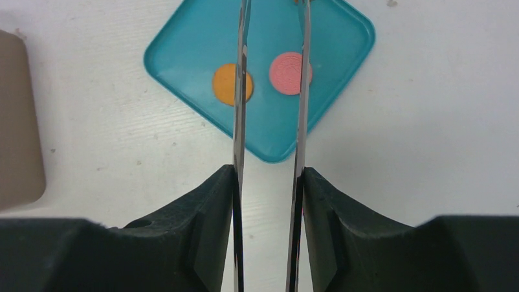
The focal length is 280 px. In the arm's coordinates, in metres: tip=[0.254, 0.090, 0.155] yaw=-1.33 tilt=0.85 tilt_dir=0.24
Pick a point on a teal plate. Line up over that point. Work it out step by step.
Teal plate: at (193, 45)
Spot straight below the gripper: (269, 150)
Offset right in the image ≈ -0.081 m
Offset up in the image ≈ 0.111 m
Image right, in the arm's axes = (cos(yaw), sin(yaw)) = (cos(-1.33), sin(-1.33)) = (0.238, -0.971)
Image up, in the arm's axes = (-sin(yaw), cos(yaw)) = (0.971, 0.238)
Move = offset right * image right + offset up * image up = -0.081 * (0.238, -0.971) + 0.111 * (0.971, 0.238) = (0.089, 0.105) m
New position = tip + move = (0.254, 0.090) + (0.089, 0.105) = (0.343, 0.195) m
Distance to move = sqrt(0.089^2 + 0.105^2) = 0.138 m
Lined up to begin with (within 0.02 m)? 0.138 >= 0.02, so no
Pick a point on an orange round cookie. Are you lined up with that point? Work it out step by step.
Orange round cookie: at (223, 79)
Spot straight below the gripper: (269, 150)
Offset right in the image ≈ -0.047 m
Offset up in the image ≈ 0.073 m
Image right, in the arm's axes = (cos(yaw), sin(yaw)) = (cos(-1.33), sin(-1.33)) = (0.238, -0.971)
Image up, in the arm's axes = (-sin(yaw), cos(yaw)) = (0.971, 0.238)
Move = offset right * image right + offset up * image up = -0.047 * (0.238, -0.971) + 0.073 * (0.971, 0.238) = (0.060, 0.063) m
New position = tip + move = (0.254, 0.090) + (0.060, 0.063) = (0.314, 0.153) m
Distance to move = sqrt(0.060^2 + 0.063^2) = 0.087 m
Lined up (within 0.02 m)? 0.087 >= 0.02, so no
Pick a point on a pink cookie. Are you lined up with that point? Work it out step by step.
Pink cookie: at (285, 72)
Spot straight below the gripper: (269, 150)
Offset right in the image ≈ 0.016 m
Offset up in the image ≈ 0.082 m
Image right, in the arm's axes = (cos(yaw), sin(yaw)) = (cos(-1.33), sin(-1.33)) = (0.238, -0.971)
Image up, in the arm's axes = (-sin(yaw), cos(yaw)) = (0.971, 0.238)
Move = offset right * image right + offset up * image up = 0.016 * (0.238, -0.971) + 0.082 * (0.971, 0.238) = (0.083, 0.004) m
New position = tip + move = (0.254, 0.090) + (0.083, 0.004) = (0.337, 0.094) m
Distance to move = sqrt(0.083^2 + 0.004^2) = 0.083 m
Lined up (within 0.02 m)? 0.083 >= 0.02, so no
